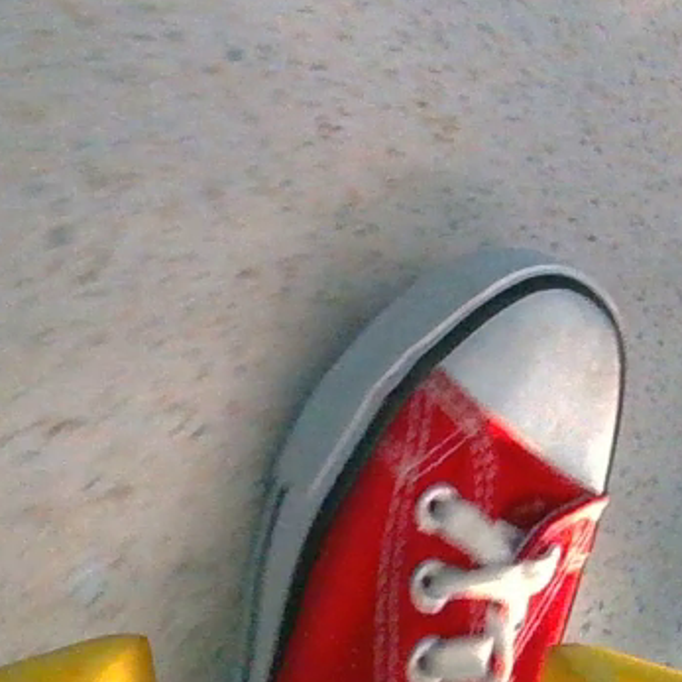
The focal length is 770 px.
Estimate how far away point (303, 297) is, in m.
0.190
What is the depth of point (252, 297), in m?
0.182
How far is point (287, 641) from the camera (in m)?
0.153
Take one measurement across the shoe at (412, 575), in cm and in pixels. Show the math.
Real size ≈ 7.7 cm
Opposite edges: (257, 539), (567, 612)
Size in pixels = √((567 − 257)² + (612 − 539)²) = 318 px
